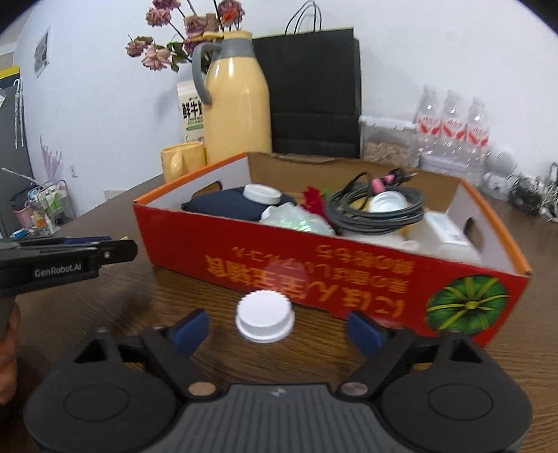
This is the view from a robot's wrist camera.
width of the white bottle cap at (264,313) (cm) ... 4.1
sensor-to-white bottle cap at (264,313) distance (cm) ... 17.5
